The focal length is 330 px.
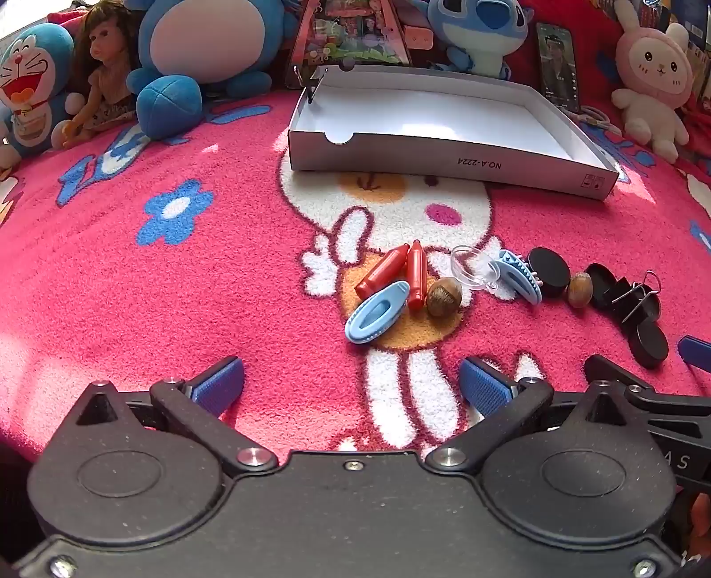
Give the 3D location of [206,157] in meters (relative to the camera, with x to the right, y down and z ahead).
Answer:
(-0.133, -0.111, 0.266)

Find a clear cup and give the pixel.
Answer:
[472, 267]

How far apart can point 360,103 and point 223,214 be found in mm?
220

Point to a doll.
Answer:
(104,70)

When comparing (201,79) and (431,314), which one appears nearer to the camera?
(431,314)

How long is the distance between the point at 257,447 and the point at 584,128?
0.548 m

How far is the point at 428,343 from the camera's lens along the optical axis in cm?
15.9

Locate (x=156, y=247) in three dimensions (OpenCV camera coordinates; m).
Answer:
(-0.134, -0.022, 0.197)

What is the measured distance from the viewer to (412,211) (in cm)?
22.0

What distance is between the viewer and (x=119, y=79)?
1.056 feet

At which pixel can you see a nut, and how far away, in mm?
[443,296], 160 mm

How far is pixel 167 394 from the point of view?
0.081 m

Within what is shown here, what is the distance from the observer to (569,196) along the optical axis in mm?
248

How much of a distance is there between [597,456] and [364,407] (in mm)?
101

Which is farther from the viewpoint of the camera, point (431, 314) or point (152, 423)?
point (431, 314)

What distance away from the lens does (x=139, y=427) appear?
0.201 ft

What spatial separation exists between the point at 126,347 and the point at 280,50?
0.416 meters

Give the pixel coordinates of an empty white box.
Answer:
[445,129]

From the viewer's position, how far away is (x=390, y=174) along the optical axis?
0.810ft

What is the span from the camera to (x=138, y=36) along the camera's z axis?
270mm

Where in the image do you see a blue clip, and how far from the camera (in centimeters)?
[377,312], 15.9 centimeters
